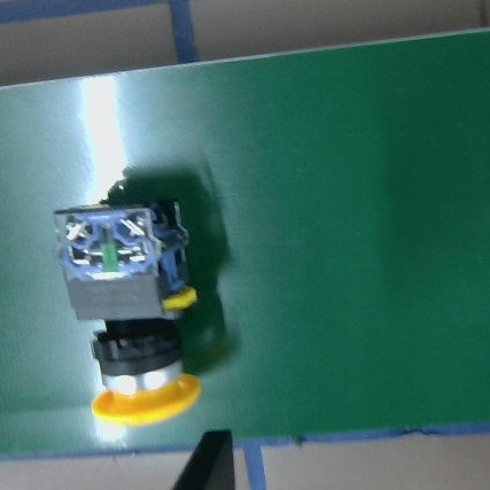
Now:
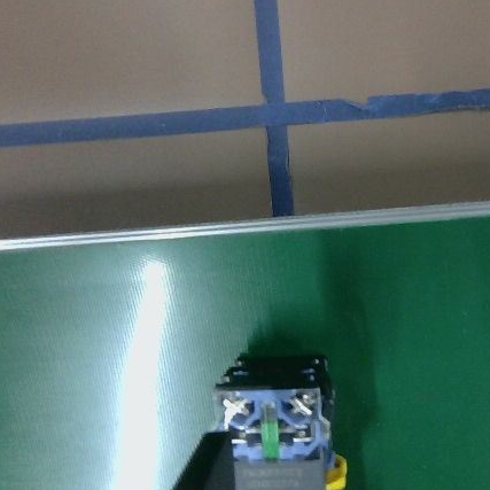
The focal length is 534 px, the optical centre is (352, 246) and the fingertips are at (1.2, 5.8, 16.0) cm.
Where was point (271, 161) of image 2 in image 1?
[176, 34]
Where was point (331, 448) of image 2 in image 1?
[177, 275]
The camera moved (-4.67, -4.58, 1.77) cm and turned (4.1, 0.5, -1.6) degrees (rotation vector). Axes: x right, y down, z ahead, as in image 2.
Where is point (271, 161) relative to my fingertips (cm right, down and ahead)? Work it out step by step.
In image 1: (176, 34)
Lens distortion: small
With the camera's turn undone = (176, 34) rotated by (-4.1, -0.5, 1.6) degrees = (181, 72)
Shift in x = 181 - 271 = -90 px
Pixels from centre = 181 - 352 = -171 px
Depth = (focal length * move right - pixels from centre * move ahead) / shift = (534 * (-4.67) - (-171) * 1.77) / (-90) = (-2493.78 - (-302.67)) / (-90) = -2191.11 / (-90) = 24.3 cm
Right of the camera = (x - centre x) * depth / focal length = (271 - 352) * 24.3 / 534 = -3.7 cm
Down from the camera = (y - centre y) * depth / focal length = (161 - 246) * 24.3 / 534 = -3.9 cm
Offset = (right, down, depth) - fingertips = (-3.7, -3.9, 24.3) - (1.2, 5.8, 16.0) = (-4.9, -9.7, 8.3) cm
Would the fingertips close on that exact spot? no
